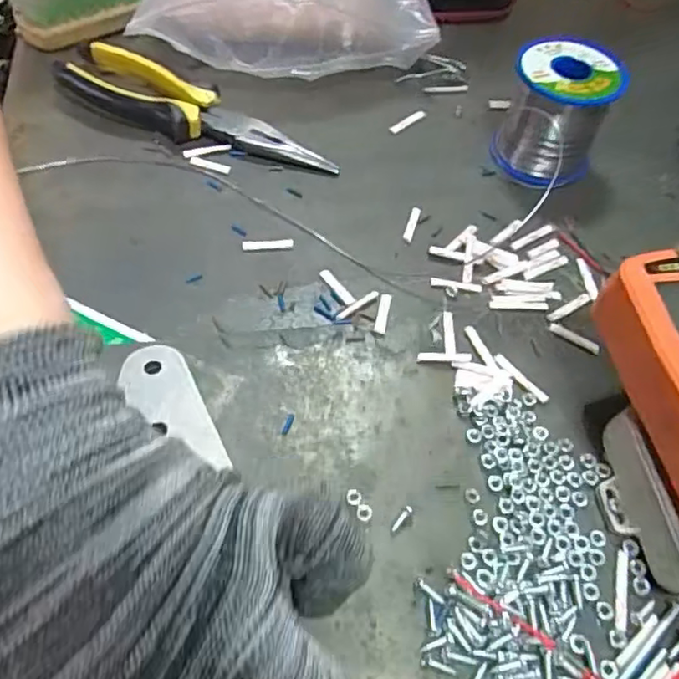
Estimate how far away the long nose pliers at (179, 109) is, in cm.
40.1
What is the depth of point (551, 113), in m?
0.36
